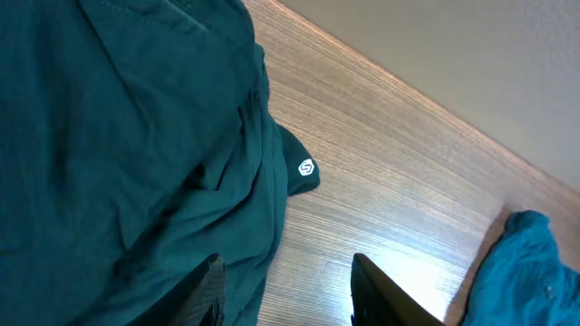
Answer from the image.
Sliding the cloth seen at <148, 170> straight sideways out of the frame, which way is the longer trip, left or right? right
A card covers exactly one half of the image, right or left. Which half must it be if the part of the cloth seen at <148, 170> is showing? right
